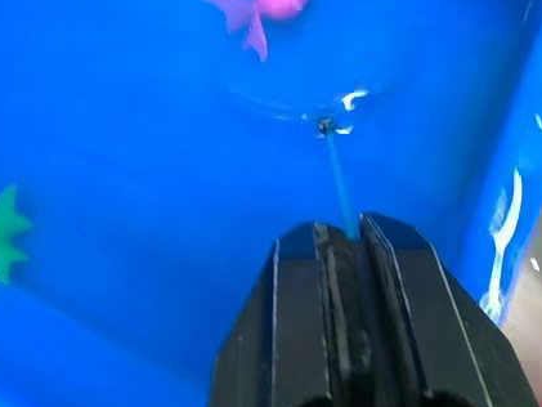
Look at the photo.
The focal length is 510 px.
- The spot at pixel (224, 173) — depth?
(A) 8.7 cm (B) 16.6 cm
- B
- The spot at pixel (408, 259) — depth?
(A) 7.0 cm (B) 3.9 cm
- A
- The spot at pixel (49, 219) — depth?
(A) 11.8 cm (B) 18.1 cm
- B
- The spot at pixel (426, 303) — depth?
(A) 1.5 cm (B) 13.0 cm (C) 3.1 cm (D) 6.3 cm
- D
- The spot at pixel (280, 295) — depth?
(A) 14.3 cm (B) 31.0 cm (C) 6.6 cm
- C
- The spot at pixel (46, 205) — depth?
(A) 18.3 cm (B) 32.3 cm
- A
